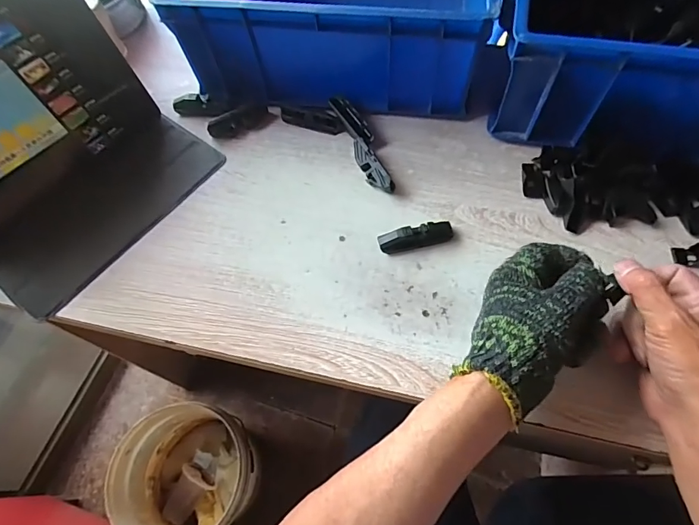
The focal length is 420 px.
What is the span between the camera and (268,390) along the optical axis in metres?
1.089

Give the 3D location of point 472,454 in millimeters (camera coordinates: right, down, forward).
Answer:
(85, 132, 291)

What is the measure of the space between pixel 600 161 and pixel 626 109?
2.00 inches

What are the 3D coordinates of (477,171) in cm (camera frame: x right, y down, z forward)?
(14.0, -9.9, 46.0)

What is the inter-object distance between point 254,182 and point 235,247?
8.5cm

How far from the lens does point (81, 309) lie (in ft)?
1.330

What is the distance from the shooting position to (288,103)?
1.624 ft

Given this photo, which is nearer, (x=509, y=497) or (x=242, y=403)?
(x=509, y=497)

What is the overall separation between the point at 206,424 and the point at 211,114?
30.79 inches

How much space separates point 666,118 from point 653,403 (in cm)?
26.1

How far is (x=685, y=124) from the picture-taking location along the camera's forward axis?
15.46 inches

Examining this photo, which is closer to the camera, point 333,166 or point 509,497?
point 333,166

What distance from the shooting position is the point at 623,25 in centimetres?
49.9

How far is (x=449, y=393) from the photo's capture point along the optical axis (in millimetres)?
294

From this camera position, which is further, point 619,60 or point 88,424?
point 88,424

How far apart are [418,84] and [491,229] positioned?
177mm

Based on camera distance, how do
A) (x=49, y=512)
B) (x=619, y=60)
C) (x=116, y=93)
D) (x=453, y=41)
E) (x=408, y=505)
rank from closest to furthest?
(x=408, y=505) → (x=619, y=60) → (x=453, y=41) → (x=116, y=93) → (x=49, y=512)

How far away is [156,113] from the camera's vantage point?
0.501 metres

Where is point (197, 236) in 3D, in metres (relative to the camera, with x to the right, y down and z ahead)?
(-0.160, -0.028, 0.442)

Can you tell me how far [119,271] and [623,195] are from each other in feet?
1.668

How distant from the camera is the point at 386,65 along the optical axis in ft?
1.454

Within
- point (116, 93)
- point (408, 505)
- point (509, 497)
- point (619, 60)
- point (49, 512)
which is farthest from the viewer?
point (49, 512)

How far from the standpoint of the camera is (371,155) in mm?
452
